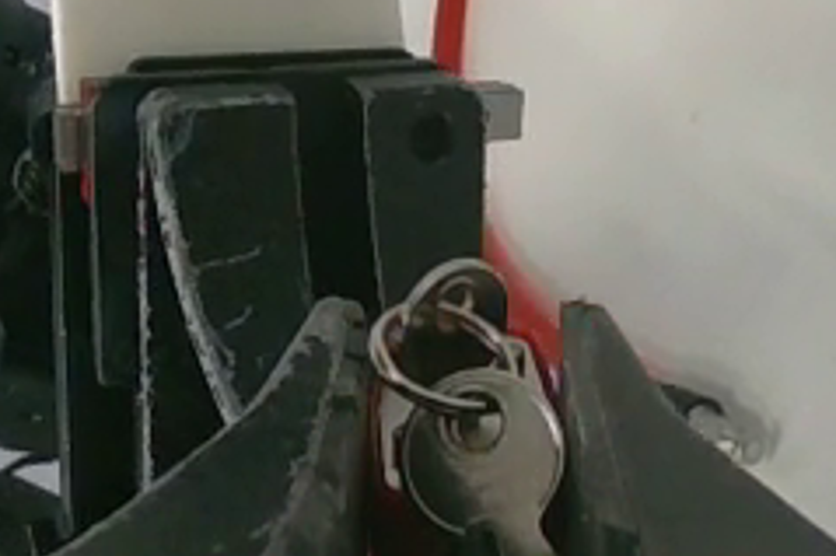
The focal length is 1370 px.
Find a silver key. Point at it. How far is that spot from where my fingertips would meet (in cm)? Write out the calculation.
Where the fingertips would meet: at (471, 332), depth ~ 14.9 cm
Silver key: at (491, 466), depth ~ 11.8 cm
Ahead = object depth - fingertip depth = 11.8 - 14.9 = -3.1 cm
Right of the fingertips ~ 0.2 cm
Down from the fingertips ~ 0.8 cm
Distance = sqrt(ahead**2 + right**2 + down**2) = sqrt((-3.1)**2 + 0.2**2 + 0.8**2) = 3.2 cm
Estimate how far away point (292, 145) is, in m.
0.20
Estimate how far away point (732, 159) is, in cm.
42.1
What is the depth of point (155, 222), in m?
0.20
